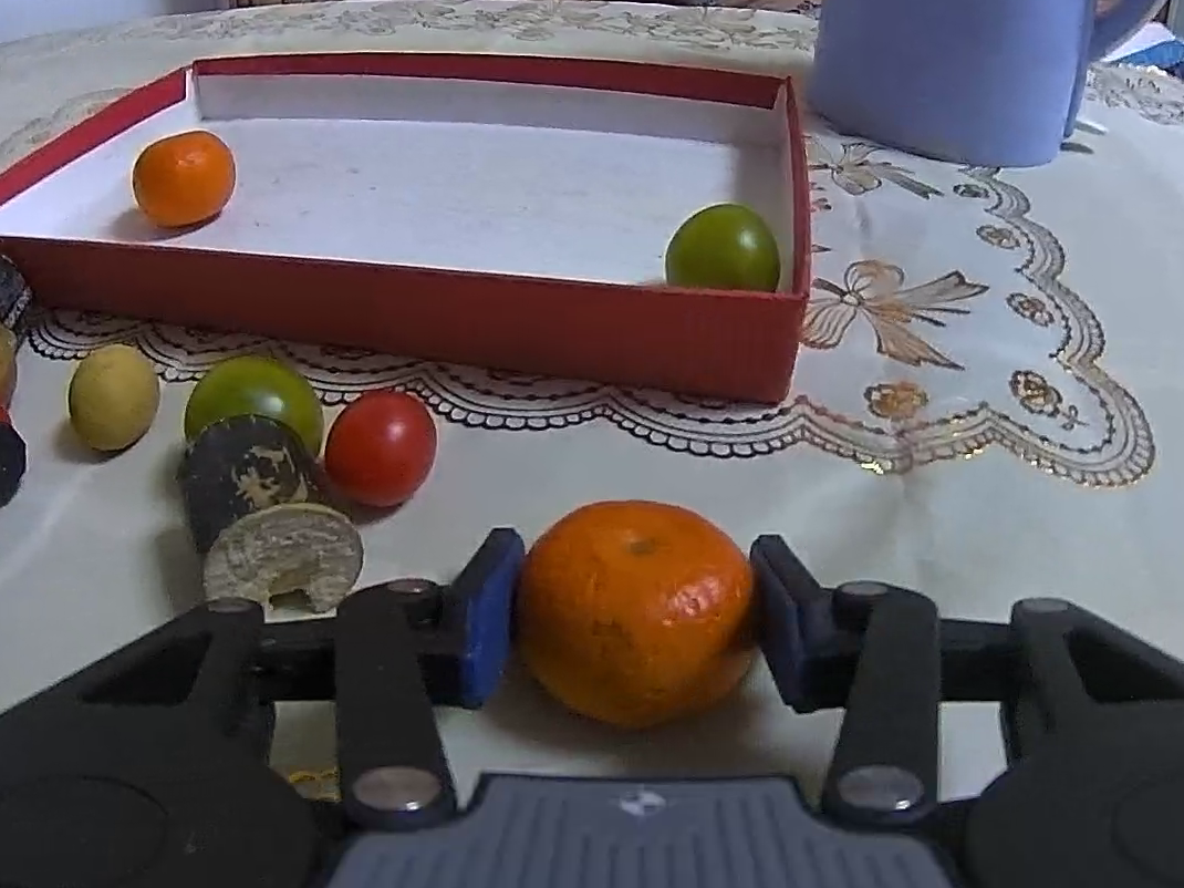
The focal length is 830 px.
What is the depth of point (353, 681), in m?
0.073
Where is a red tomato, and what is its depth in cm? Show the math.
Location: (382, 441)
Endpoints: (349, 496), (415, 397)
Span in the image = √((415 − 349)² + (496 − 397)²) = 119 px
Actual span ≈ 2.7 cm
Distance = focal length × actual span / span in the image = 830 × 2.7 / 119 = 18.8 cm
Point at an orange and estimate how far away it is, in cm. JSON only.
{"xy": [634, 620], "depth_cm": 11.5}
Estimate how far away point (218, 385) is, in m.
0.176
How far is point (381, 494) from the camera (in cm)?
17.9
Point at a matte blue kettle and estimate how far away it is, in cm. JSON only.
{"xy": [959, 35], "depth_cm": 36.3}
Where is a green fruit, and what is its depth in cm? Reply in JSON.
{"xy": [240, 385], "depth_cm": 17.7}
